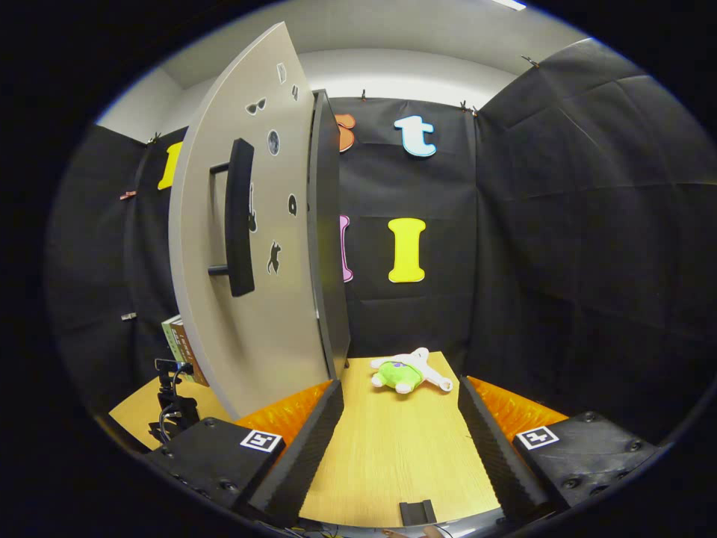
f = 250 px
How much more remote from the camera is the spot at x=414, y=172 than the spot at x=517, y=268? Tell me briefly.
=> By about 0.206 m.
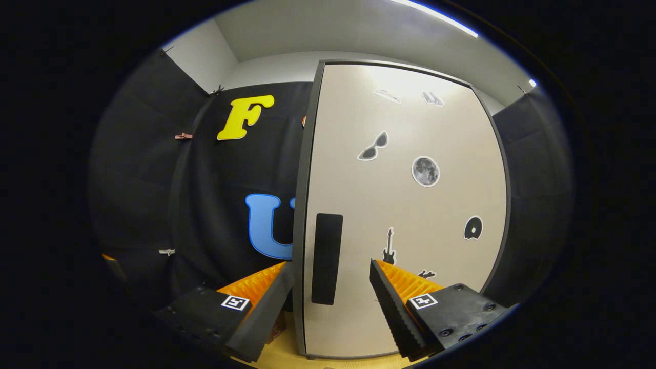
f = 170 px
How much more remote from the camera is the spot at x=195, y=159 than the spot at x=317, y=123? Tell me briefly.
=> By about 0.452 m.
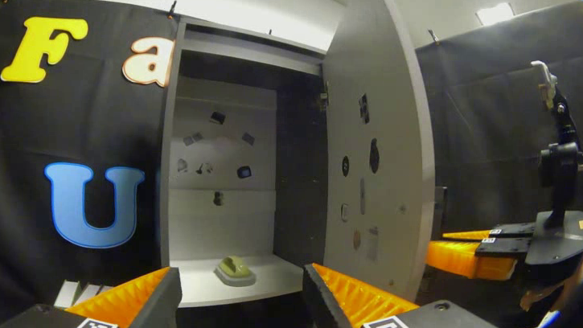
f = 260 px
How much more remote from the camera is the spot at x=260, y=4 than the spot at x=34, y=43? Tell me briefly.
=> By about 0.897 m.
